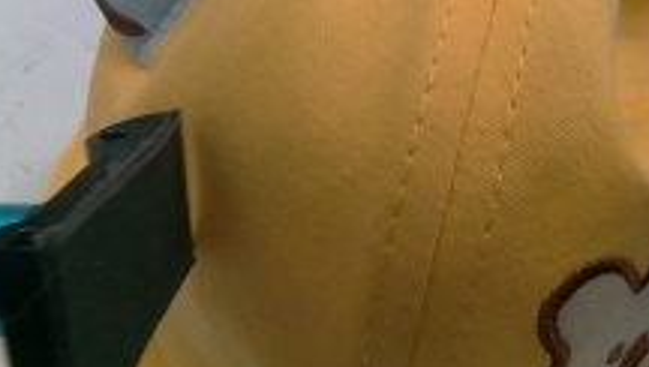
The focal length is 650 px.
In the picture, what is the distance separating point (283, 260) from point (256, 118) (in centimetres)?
1.9

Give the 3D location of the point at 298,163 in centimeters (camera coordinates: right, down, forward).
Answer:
(-0.3, -0.3, 8.4)

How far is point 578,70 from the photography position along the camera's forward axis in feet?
0.255

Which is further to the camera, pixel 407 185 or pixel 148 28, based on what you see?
pixel 148 28

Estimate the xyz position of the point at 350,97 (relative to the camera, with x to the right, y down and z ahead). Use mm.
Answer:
(3, -11, 82)

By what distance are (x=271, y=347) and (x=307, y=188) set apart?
2.5 cm

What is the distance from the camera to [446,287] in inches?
3.20

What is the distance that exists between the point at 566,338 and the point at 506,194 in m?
0.023

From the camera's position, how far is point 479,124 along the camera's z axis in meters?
0.077

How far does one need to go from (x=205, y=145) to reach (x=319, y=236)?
2.1 centimetres

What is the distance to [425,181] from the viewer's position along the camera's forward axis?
79 mm

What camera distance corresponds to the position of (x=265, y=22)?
8.8cm

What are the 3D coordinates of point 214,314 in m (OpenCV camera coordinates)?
(-0.016, 0.019, 0.102)

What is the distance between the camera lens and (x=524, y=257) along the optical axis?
0.080 metres

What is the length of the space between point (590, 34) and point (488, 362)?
44mm

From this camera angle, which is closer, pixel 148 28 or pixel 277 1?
pixel 277 1

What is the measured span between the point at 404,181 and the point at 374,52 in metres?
0.017

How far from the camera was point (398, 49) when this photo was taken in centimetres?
8.1

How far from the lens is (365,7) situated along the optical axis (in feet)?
0.276

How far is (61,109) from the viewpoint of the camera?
0.697 feet
